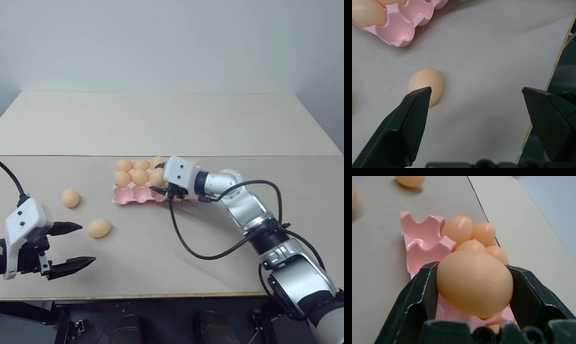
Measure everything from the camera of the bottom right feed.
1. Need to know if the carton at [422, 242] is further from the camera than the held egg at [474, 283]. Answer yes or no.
yes
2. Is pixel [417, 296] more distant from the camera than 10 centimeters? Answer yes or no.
no
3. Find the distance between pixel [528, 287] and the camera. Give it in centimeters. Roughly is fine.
7 centimeters
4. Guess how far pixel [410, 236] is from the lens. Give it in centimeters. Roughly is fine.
17 centimeters
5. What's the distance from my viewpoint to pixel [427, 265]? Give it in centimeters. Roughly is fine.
9 centimeters
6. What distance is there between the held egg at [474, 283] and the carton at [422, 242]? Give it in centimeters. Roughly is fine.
12 centimeters
